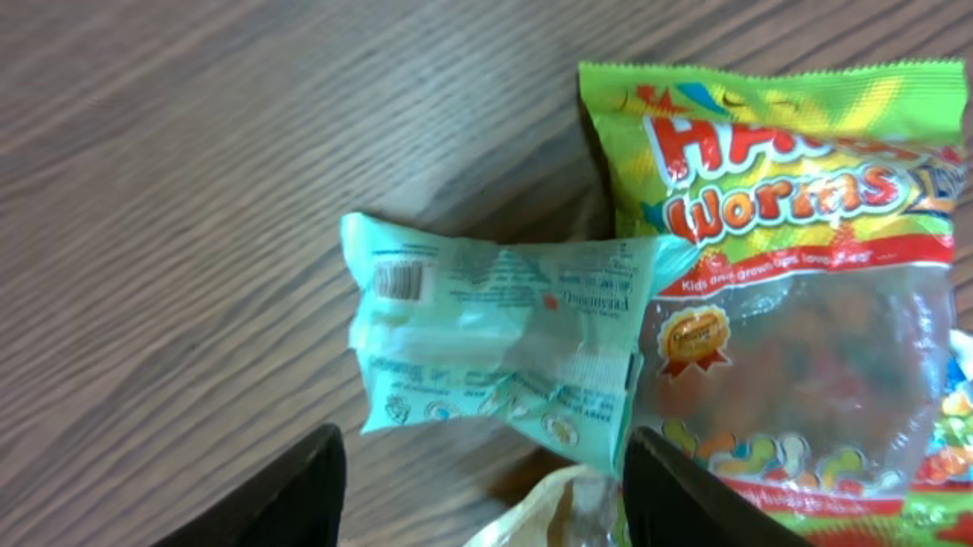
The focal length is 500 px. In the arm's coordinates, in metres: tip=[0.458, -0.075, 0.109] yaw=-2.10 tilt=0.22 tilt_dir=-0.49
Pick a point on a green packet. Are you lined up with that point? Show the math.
Green packet: at (497, 325)
Where the gripper would land: (485, 330)
Gap right in the picture ~ 0.003 m
Gap up in the picture ~ 0.002 m
Picture right, in the arm's axes = (cos(yaw), sin(yaw)) = (cos(-2.10), sin(-2.10)) = (-0.505, -0.863)
Picture up, in the arm's axes = (-sin(yaw), cos(yaw)) = (0.863, -0.505)
Move = gap right * picture right + gap up * picture up = 0.003 * (-0.505, -0.863) + 0.002 * (0.863, -0.505) = (0.000, -0.004) m
Target = tip + move = (0.458, -0.075) + (0.000, -0.004) = (0.458, -0.079) m
Distance to move = sqrt(0.000**2 + (-0.004)**2) = 0.004 m
Lined up (within 0.02 m)? 0.004 < 0.02, so yes
